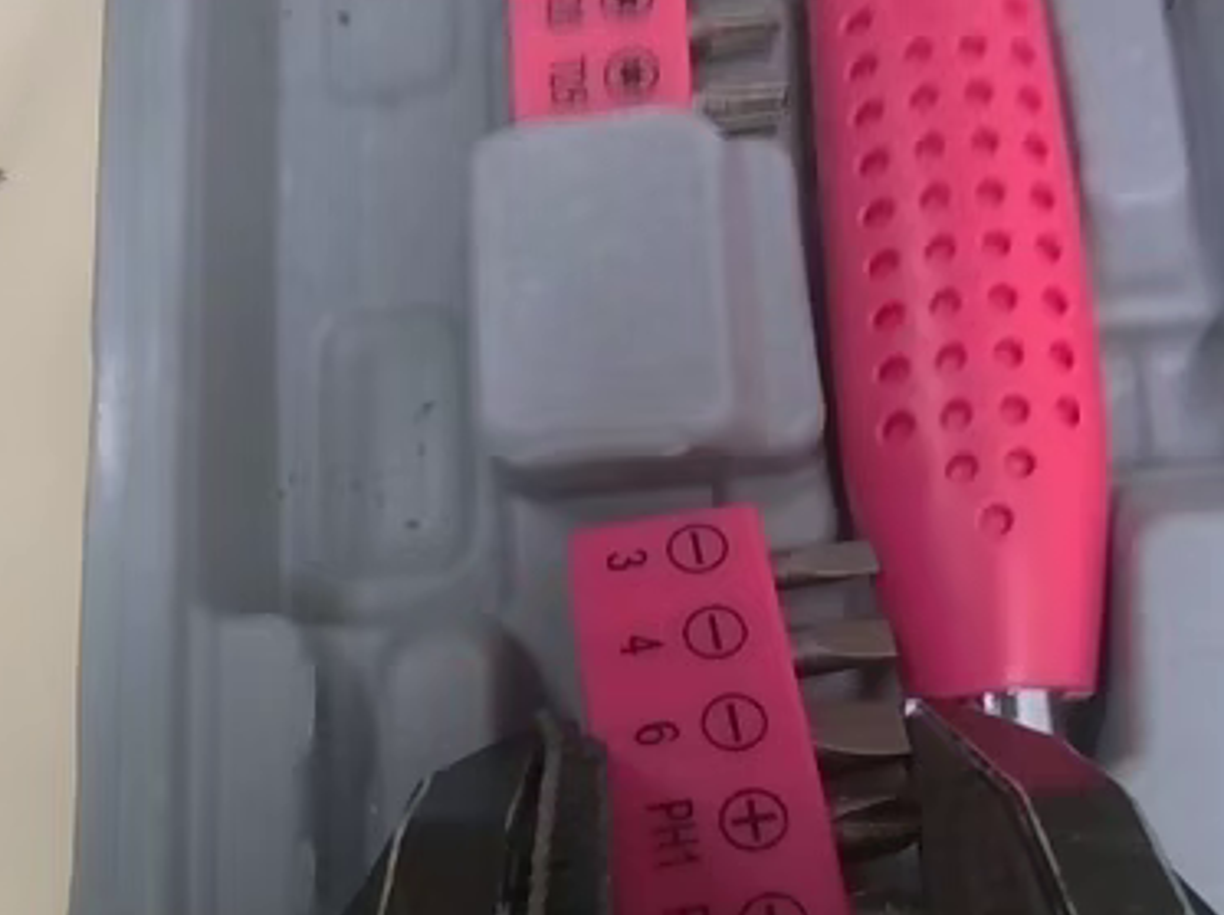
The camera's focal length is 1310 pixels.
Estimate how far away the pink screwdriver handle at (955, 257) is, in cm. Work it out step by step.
Actual size: about 2.1 cm
Opposite edges: (828, 268), (1080, 247)
Size in pixels = sqrt((1080 - 828)^2 + (268 - 247)^2) = 253 px
Depth = focal length * actual size / size in pixels = 1310 * 2.1 / 253 = 10.9 cm
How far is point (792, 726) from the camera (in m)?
0.094
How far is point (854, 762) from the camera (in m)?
0.096
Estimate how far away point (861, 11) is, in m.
0.113
